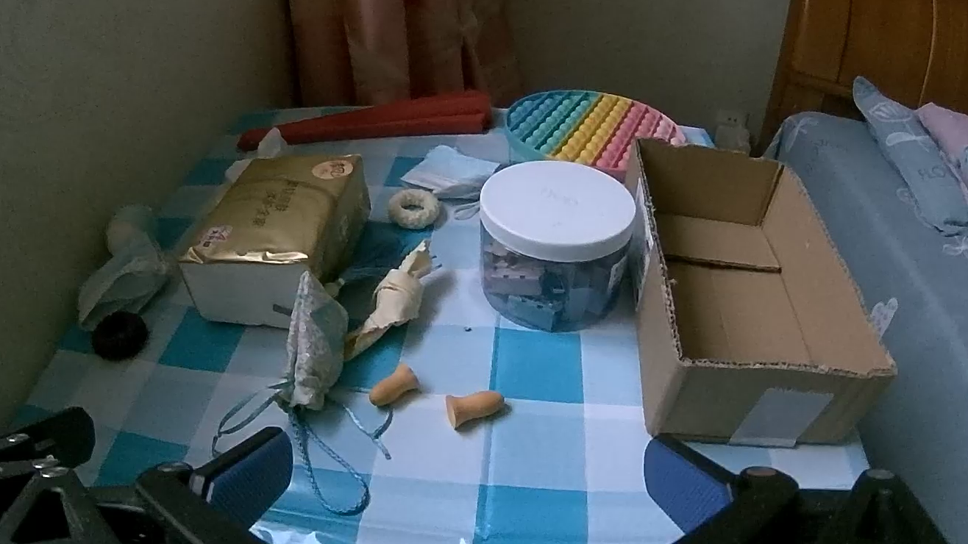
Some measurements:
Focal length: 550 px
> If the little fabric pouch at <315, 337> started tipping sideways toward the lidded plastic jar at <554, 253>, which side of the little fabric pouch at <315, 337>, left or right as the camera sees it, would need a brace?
Right.
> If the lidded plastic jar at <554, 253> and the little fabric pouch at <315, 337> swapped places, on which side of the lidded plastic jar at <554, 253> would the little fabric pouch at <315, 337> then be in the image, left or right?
Right.
